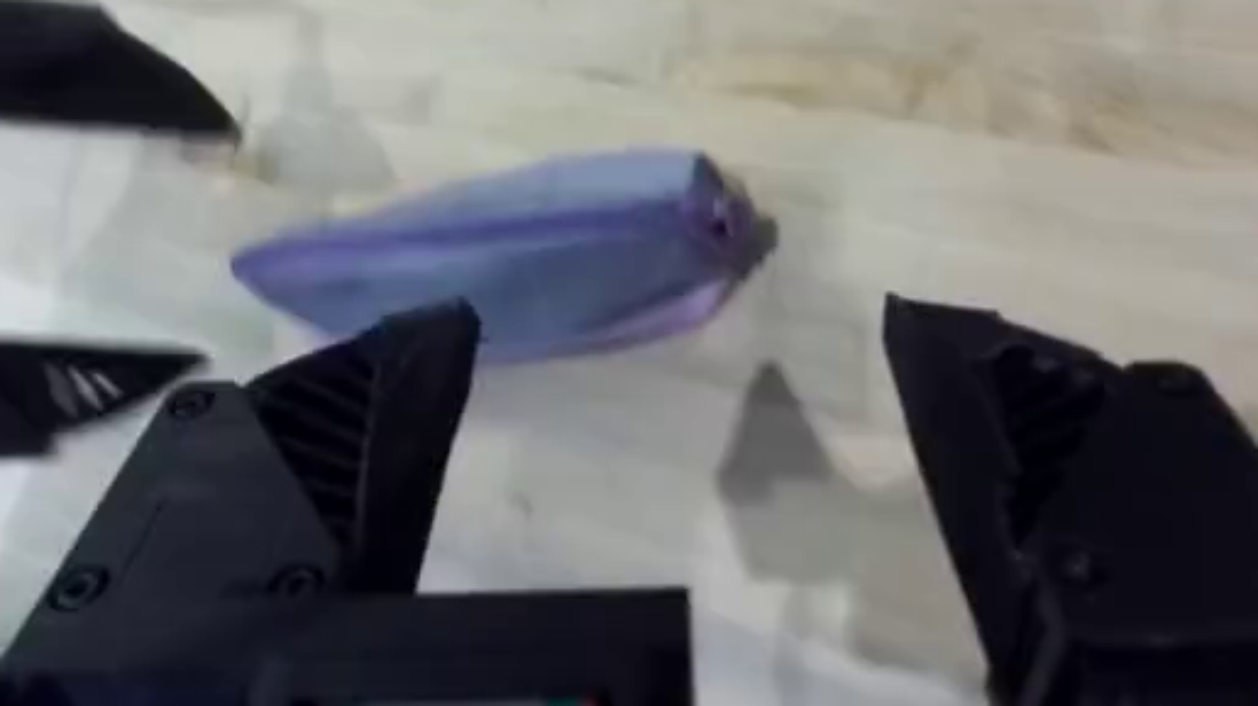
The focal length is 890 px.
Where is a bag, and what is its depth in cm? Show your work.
Position in the image: (504, 279)
Edge pixels: (297, 317), (755, 215)
Apparent span = sqrt((755 - 297)**2 + (317 - 215)**2) = 469 px
True span ~ 20.5 cm
Distance = focal length * true span / apparent span = 890 * 20.5 / 469 = 38.9 cm
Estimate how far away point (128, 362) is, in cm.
32.5
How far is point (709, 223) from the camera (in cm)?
35.5
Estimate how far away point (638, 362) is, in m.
0.410
